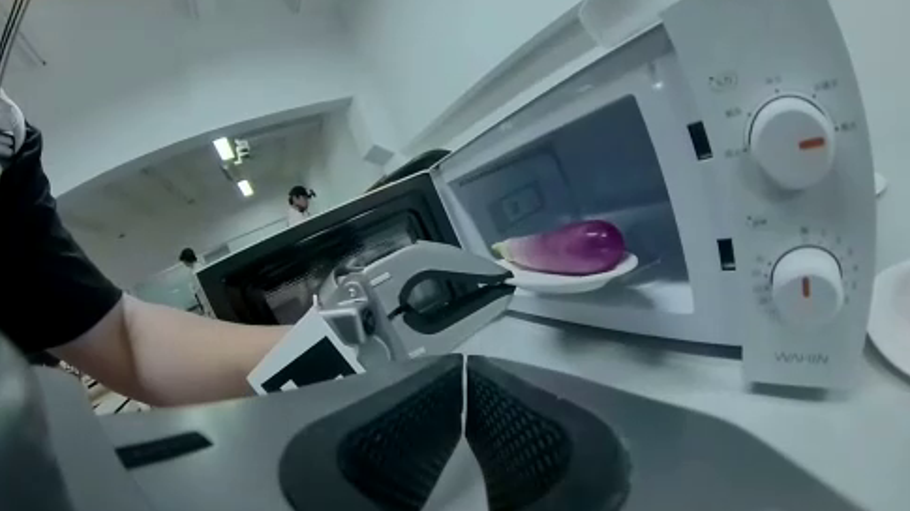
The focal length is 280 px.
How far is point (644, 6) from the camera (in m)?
0.152
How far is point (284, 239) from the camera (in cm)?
32.6
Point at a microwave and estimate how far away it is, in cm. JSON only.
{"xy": [719, 138], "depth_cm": 11.6}
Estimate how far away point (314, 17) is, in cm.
218.2
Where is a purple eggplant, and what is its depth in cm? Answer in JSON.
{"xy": [580, 248], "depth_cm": 20.7}
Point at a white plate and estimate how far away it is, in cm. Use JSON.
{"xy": [535, 282], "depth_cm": 22.1}
